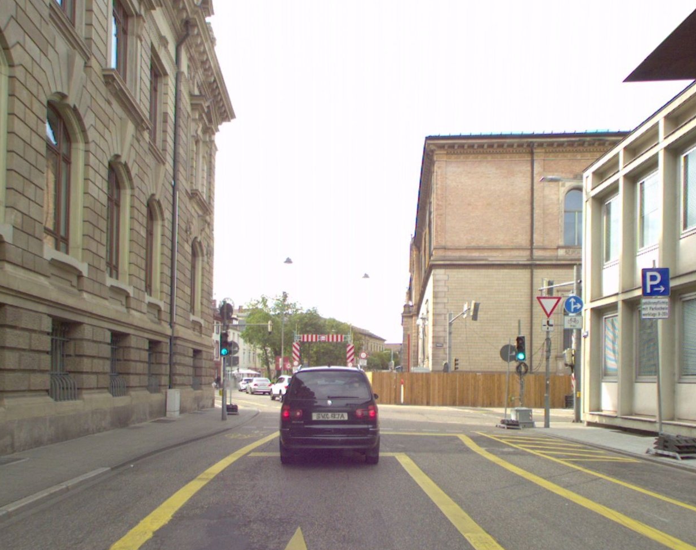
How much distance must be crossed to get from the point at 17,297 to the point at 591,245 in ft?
55.9

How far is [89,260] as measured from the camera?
13413 mm

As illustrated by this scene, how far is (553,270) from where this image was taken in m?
38.8

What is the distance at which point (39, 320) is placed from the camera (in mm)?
10669

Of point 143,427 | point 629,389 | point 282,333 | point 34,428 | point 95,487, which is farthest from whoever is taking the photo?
point 282,333

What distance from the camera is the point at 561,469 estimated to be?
9.09m

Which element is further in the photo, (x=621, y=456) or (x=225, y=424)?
(x=225, y=424)

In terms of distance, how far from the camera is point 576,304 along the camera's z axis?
1863cm

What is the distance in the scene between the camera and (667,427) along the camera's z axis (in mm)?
14096

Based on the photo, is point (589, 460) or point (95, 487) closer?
point (95, 487)

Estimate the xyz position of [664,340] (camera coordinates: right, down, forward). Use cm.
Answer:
(826, 177, 1475)

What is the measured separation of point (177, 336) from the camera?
66.6ft

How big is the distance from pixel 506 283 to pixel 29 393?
33299 millimetres

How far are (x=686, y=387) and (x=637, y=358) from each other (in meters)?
2.31

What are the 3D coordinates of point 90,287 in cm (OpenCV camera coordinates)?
(-638, 33, 1331)

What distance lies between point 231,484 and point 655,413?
42.4 feet

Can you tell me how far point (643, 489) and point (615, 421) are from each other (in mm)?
9938

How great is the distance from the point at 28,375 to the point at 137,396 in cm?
615

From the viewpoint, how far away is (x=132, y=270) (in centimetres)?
1656

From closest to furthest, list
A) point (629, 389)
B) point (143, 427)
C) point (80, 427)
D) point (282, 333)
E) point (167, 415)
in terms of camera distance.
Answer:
point (80, 427) → point (143, 427) → point (629, 389) → point (167, 415) → point (282, 333)

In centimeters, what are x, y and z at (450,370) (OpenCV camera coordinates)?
(660, 631, 3585)

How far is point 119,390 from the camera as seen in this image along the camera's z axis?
1526cm

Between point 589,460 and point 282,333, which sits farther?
point 282,333
